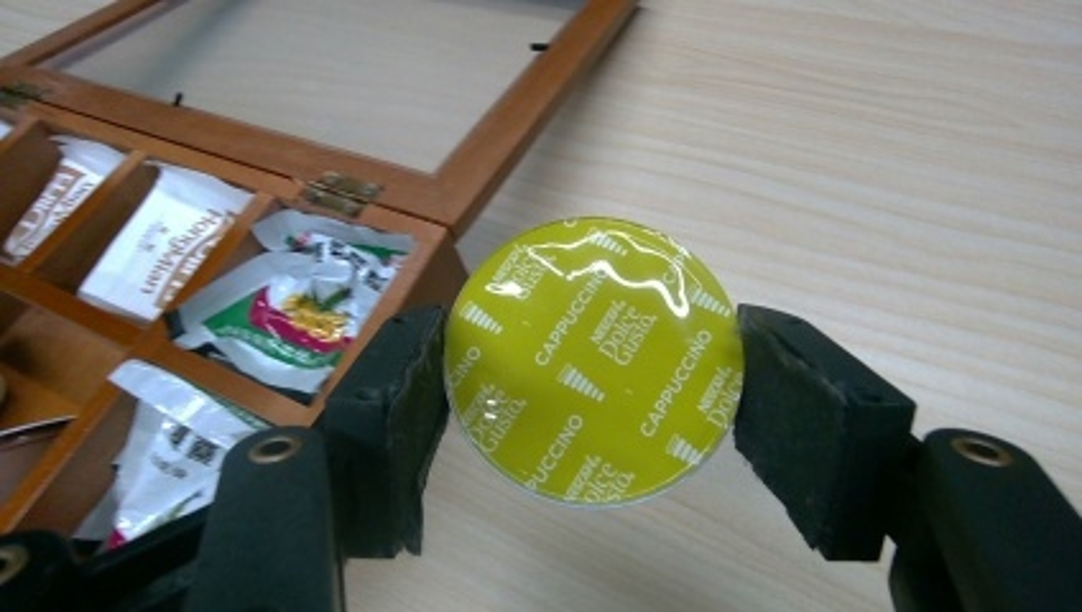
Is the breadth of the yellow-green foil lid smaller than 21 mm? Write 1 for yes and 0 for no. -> 0
